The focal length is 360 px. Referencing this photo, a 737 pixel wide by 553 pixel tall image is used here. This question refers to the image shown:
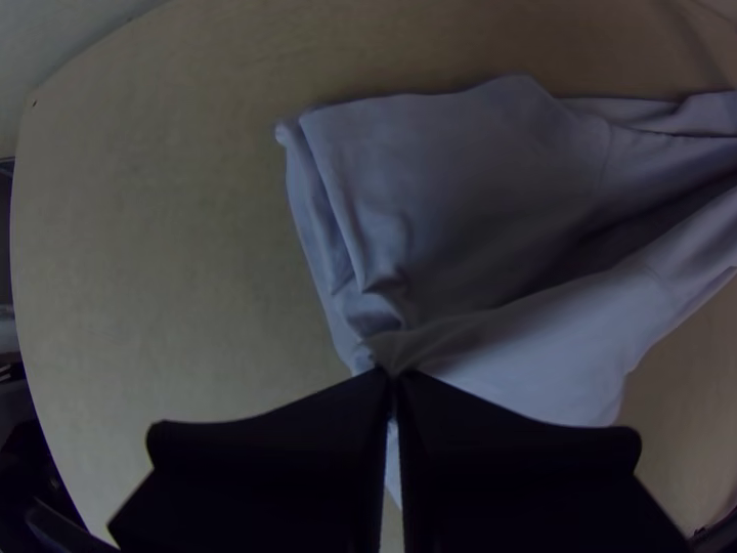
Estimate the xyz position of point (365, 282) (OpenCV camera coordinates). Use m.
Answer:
(-0.001, 0.003, 0.188)

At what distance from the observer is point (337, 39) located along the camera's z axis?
22.8cm

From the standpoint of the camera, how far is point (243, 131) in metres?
0.22

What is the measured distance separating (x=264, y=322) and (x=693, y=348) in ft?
1.12

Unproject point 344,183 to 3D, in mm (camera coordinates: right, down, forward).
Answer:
(-14, -51, 192)

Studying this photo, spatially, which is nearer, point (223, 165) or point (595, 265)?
point (595, 265)

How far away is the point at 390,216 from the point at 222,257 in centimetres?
10.8

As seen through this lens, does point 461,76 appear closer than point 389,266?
No

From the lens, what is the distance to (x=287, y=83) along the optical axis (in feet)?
0.74

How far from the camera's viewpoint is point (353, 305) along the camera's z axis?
0.623ft

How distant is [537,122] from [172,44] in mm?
319

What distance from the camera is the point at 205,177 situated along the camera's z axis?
21.8 centimetres

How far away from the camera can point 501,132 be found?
20.2 cm

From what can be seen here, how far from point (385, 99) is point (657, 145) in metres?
0.23

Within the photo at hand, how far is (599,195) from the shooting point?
0.20m

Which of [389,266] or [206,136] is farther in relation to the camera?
[206,136]

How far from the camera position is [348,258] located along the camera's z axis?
19.5 cm

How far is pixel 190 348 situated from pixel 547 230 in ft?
0.77

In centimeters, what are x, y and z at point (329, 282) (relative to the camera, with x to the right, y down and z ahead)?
(-2.2, 0.3, 19.6)

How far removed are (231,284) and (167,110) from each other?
159 millimetres

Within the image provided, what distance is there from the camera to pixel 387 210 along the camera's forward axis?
0.20m
